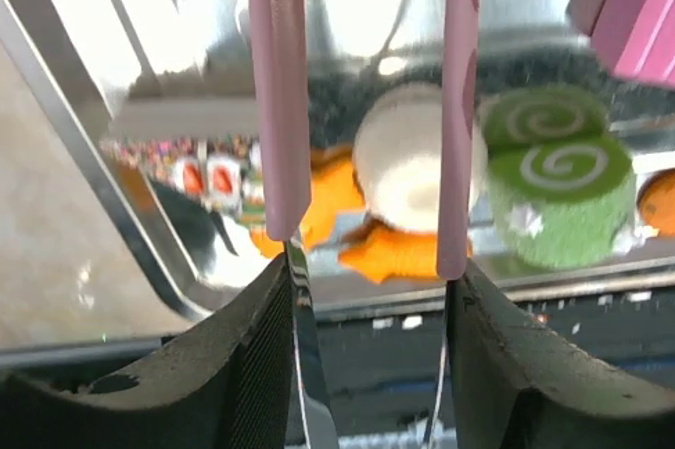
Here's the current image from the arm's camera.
How far should the jaws open to grab the green swirl roll seen at (560,185)? Answer in a sentence.
The green swirl roll seen at (560,185) measures 5.6 cm across.
Tell me how far into the scene the white round pastry seen at (398,137) sits, measured from the camera. Answer in a sentence.
The distance from the camera to the white round pastry seen at (398,137) is 23.8 cm.
